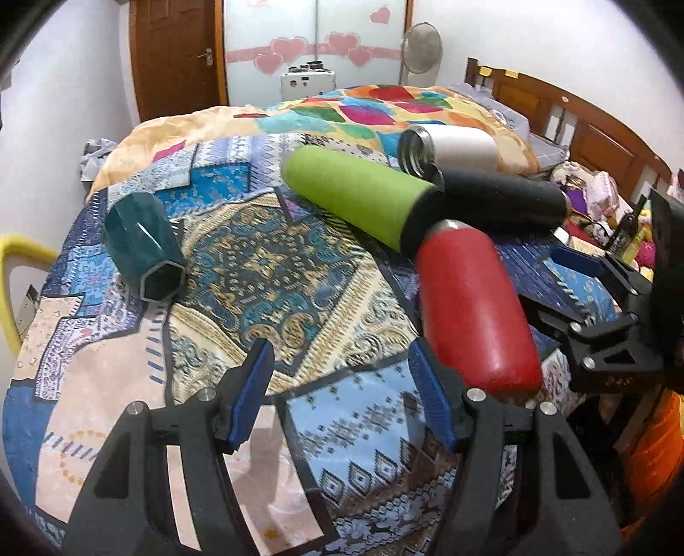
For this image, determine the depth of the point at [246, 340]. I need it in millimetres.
163 millimetres
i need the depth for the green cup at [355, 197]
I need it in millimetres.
212 millimetres
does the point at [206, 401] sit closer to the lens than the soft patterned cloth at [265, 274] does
yes
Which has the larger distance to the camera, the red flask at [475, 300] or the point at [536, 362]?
the red flask at [475, 300]
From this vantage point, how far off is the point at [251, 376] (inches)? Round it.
3 inches
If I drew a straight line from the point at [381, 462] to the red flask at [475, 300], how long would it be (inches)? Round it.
4 inches
